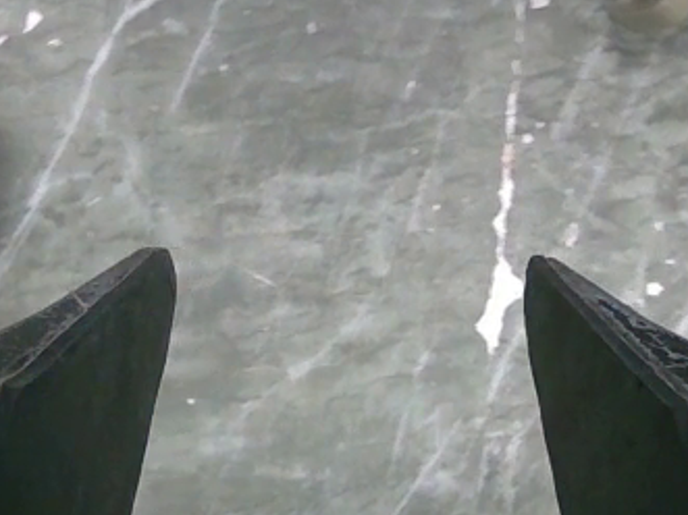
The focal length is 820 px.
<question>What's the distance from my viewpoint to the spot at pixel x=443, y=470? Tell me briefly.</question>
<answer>Close to 34.5cm.</answer>
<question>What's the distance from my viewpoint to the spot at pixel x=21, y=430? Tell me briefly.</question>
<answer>Close to 9.3cm.</answer>
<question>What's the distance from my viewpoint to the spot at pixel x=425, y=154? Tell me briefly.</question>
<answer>Close to 32.8cm.</answer>
